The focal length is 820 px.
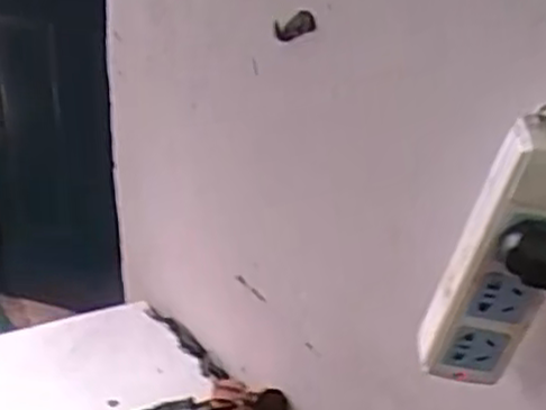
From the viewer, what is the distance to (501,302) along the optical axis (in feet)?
1.556

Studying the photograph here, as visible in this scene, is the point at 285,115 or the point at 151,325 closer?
the point at 285,115

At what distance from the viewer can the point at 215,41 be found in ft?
2.481

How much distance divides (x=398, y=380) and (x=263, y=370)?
0.195 metres

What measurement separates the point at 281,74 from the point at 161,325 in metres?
0.383

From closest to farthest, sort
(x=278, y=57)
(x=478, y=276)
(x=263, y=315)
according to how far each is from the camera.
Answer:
(x=478, y=276), (x=278, y=57), (x=263, y=315)

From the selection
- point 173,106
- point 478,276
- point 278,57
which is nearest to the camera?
point 478,276

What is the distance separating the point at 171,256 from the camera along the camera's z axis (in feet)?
3.535

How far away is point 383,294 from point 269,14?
255 mm

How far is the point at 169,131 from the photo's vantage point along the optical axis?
0.966 metres

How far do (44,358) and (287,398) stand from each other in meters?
0.293

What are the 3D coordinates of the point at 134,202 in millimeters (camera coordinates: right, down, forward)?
(-185, -3, 1084)

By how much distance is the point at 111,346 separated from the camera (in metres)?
0.937

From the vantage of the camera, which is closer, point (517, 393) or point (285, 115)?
point (517, 393)

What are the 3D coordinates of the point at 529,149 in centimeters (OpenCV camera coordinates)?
(13.2, -2.8, 42.5)

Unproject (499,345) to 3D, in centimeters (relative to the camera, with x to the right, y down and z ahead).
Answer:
(13.7, 8.5, 49.1)

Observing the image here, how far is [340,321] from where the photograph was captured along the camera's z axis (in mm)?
708

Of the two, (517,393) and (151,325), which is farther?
(151,325)

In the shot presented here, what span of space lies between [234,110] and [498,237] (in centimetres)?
42.1

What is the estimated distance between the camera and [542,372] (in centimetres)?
51.6

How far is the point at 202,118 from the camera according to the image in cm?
89.1

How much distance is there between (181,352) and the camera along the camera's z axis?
92.9cm

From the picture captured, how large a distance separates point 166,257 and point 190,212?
9.8 centimetres
